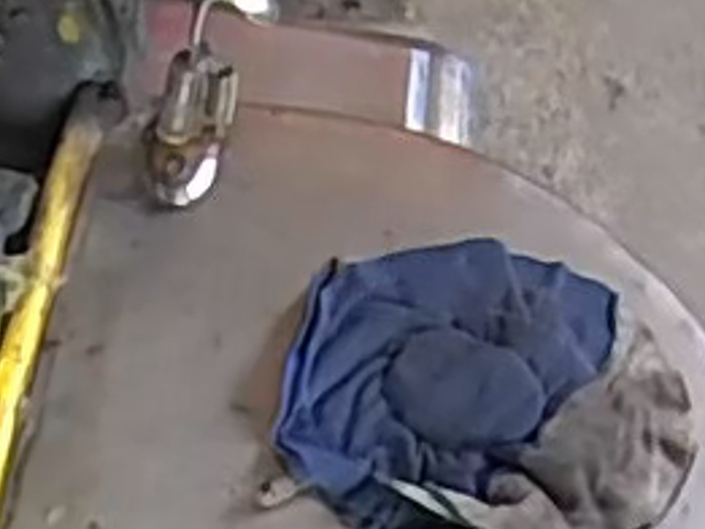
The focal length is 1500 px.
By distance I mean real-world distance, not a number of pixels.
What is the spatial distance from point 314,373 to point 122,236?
12.2 centimetres

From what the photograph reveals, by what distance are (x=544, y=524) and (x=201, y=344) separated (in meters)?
0.167

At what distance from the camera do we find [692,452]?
1.997ft

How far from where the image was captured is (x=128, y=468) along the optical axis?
0.605 metres

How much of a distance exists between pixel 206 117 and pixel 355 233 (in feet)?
0.282

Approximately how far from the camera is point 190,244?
0.676 m

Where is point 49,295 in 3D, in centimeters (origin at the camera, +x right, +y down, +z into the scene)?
(-13.2, 1.4, 65.5)

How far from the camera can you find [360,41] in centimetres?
116.0

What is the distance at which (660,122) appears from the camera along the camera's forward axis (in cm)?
185.2

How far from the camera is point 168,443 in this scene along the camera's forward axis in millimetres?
612

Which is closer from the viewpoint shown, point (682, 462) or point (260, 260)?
point (682, 462)

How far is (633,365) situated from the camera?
63.1 cm

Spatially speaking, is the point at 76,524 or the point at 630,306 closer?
the point at 76,524

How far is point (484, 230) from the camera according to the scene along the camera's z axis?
0.671 m

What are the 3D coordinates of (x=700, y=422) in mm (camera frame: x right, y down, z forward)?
(144, 65, 620)

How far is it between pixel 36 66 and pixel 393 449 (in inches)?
10.79

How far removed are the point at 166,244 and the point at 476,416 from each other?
0.557ft

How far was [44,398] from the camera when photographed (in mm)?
623

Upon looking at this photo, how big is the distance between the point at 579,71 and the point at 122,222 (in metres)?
1.301

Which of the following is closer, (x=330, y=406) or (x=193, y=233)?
(x=330, y=406)

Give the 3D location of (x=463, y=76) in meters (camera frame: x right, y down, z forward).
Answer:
(0.087, -0.147, 1.178)
